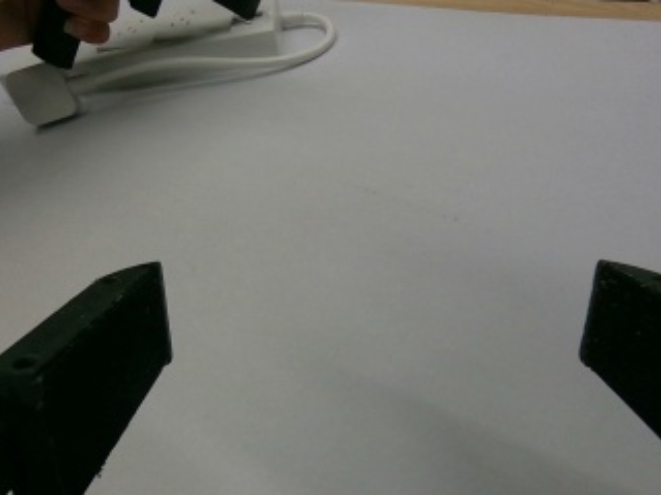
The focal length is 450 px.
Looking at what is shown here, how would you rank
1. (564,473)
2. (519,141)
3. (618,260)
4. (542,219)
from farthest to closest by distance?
(519,141), (542,219), (618,260), (564,473)

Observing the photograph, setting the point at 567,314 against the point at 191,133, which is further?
the point at 191,133

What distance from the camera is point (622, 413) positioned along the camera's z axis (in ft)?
0.431

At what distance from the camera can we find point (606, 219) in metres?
0.185

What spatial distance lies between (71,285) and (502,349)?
0.600ft

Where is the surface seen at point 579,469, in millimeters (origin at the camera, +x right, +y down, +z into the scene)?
(69, 62, 123)

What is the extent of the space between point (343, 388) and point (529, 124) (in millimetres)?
177

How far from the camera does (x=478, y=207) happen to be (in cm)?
20.1

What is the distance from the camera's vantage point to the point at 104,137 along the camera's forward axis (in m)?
0.295

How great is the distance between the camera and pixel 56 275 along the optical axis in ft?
0.681

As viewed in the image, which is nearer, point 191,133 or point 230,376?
point 230,376

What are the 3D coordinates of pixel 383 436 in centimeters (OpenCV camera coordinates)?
(1.6, 5.8, 13.7)

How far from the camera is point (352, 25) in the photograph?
368mm

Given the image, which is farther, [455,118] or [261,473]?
[455,118]

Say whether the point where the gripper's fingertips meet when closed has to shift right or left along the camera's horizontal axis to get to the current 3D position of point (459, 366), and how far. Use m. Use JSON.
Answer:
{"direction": "right", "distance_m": 0.033}

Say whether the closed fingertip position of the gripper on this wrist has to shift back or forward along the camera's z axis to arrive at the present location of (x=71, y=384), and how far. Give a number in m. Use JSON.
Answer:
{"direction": "back", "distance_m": 0.048}

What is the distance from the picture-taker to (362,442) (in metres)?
0.137

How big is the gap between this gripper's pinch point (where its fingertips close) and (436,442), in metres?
0.060

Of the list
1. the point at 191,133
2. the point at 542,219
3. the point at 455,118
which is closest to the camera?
the point at 542,219

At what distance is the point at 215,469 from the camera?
0.137 m

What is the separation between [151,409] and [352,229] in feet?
0.349

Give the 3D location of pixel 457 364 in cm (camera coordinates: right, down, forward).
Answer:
(4.3, 3.9, 15.0)

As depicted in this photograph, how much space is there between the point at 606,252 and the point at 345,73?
0.207 meters

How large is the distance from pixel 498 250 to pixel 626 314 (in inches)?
4.06

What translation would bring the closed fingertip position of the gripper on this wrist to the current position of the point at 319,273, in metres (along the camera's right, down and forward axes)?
(-0.014, 0.004, 0.074)

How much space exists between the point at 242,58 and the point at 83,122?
0.396 ft

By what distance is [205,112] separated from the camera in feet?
0.979
